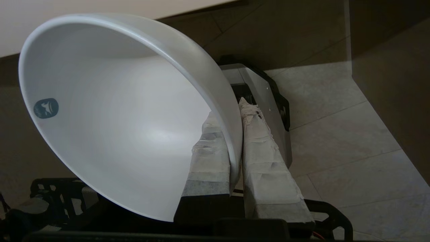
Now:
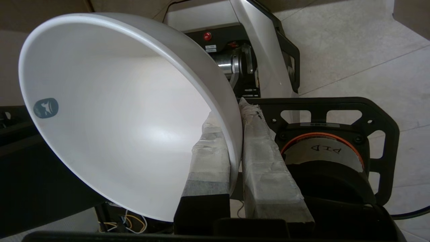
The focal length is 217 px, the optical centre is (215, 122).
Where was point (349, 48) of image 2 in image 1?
[325, 96]
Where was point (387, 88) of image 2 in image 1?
[355, 125]
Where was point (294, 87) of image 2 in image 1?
[286, 127]
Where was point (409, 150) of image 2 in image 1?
[378, 172]
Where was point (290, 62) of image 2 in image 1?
[281, 107]
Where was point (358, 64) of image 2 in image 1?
[332, 107]
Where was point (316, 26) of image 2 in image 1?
[299, 80]
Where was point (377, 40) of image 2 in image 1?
[344, 91]
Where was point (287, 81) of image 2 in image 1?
[280, 121]
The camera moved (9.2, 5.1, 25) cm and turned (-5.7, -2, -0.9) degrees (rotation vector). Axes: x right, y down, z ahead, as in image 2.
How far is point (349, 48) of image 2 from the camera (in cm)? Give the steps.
Same point in image 1: (325, 96)
Lens distortion: small
Corrected for the turn = (325, 96) rotated by (5.7, 2, 0.9) degrees = (337, 75)
Parallax in y = 75 - 48 = 27 px
Pixels from centre = 75 - 122 = -47 px
Depth = (focal length * move down - pixels from centre * move ahead) / parallax = (217 * 5.1 - (-47) * 25) / 27 = (1106.7 - (-1175)) / 27 = 2281.7 / 27 = 84.5 cm
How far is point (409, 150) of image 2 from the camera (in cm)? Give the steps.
Same point in image 1: (378, 172)
Lens distortion: small
Corrected for the turn = (378, 172) rotated by (5.7, 2, 0.9) degrees = (386, 153)
Parallax in x = 386 - 409 = -23 px
Pixels from centre = 386 - 215 = 171 px
Depth = (focal length * move right - pixels from centre * move ahead) / parallax = (217 * 9.2 - 171 * 25) / (-23) = (1996.4 - 4275) / (-23) = -2278.6 / (-23) = 99.1 cm
